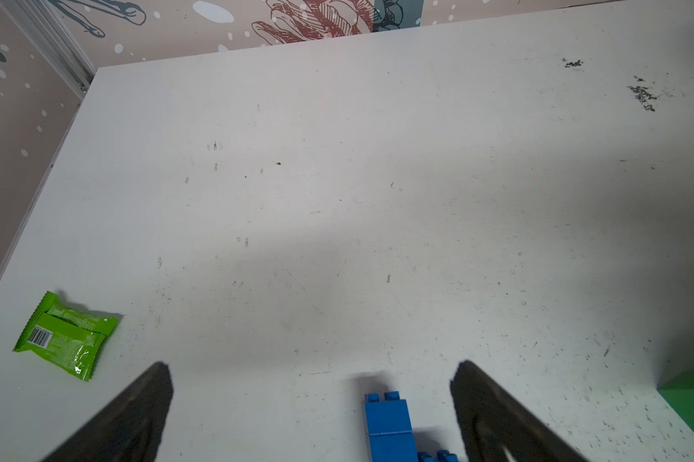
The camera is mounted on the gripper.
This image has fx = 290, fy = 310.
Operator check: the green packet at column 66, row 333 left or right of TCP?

Confirmed: left.

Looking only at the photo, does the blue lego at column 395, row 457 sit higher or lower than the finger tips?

In the photo, the blue lego at column 395, row 457 appears lower than the finger tips.

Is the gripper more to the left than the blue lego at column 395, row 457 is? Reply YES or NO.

YES

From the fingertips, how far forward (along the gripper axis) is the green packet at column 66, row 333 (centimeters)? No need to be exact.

The green packet at column 66, row 333: 13 cm.

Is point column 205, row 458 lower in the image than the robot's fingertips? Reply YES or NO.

YES.

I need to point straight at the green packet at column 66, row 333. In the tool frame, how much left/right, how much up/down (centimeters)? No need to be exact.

You'd move 23 cm left and 13 cm down.

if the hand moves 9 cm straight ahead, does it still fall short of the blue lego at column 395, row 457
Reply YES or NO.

NO

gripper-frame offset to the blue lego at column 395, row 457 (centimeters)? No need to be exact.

Move the gripper 6 cm right, 14 cm down and 4 cm forward.

